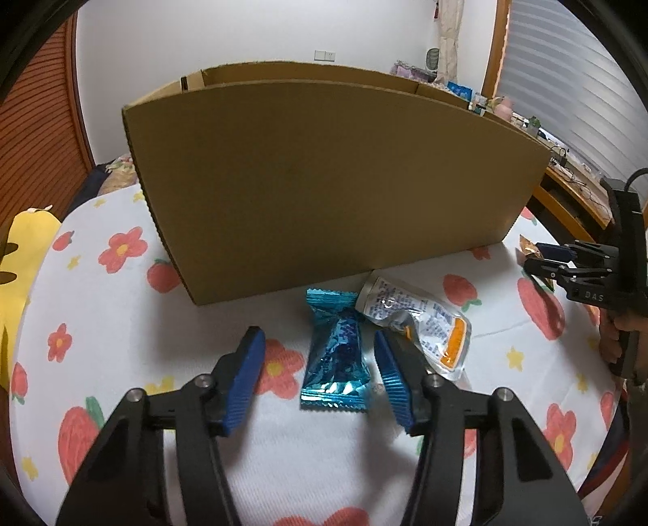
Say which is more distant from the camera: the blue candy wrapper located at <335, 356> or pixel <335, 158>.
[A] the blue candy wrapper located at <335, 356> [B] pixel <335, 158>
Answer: A
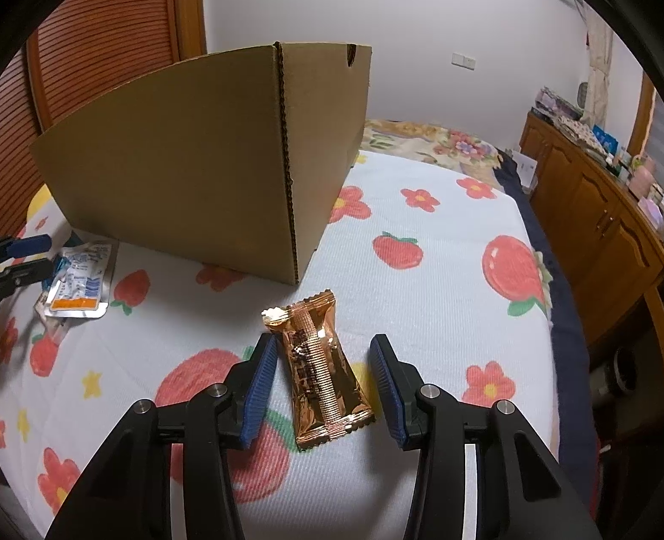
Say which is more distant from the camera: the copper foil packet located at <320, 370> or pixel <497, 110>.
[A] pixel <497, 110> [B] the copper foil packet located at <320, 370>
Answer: A
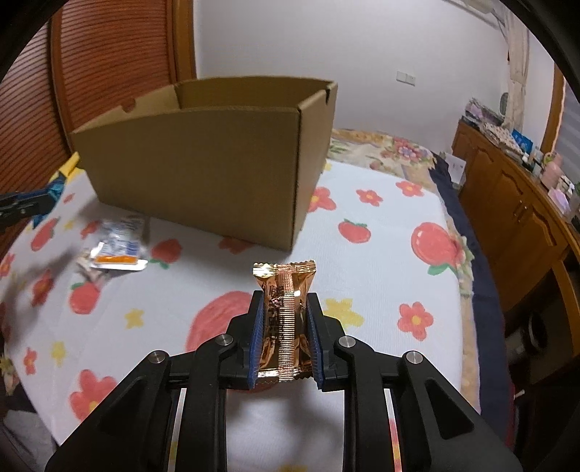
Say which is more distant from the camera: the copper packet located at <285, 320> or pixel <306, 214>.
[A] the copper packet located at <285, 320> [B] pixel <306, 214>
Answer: B
